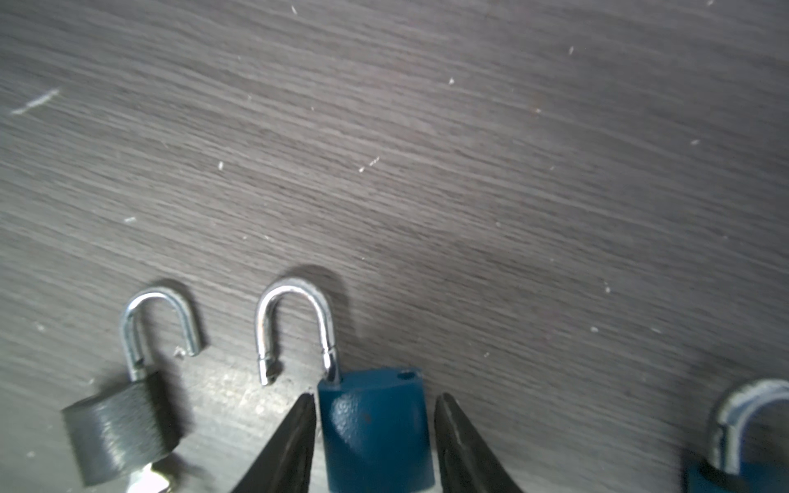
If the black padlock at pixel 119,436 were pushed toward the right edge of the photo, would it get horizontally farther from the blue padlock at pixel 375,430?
No

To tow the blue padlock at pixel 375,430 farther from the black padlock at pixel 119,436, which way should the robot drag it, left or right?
Right

